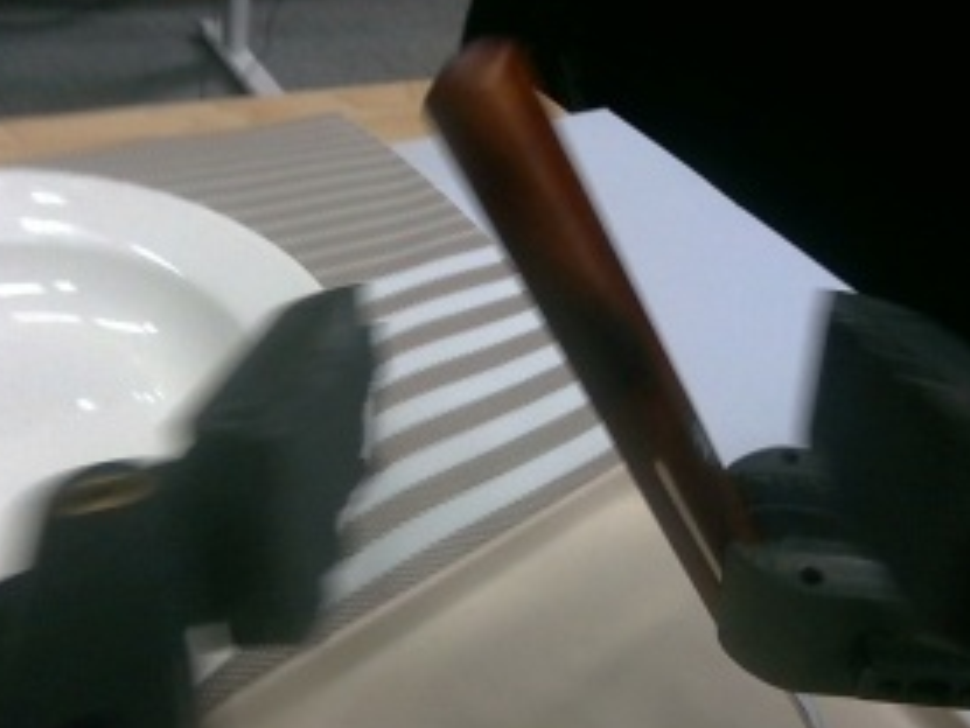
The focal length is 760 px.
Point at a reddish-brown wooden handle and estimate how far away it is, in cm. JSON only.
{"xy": [481, 103], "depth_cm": 8.3}
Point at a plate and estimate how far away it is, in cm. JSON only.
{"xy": [22, 309], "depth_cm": 26.1}
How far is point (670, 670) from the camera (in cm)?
23.9
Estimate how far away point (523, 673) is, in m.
0.226
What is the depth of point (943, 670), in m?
0.107
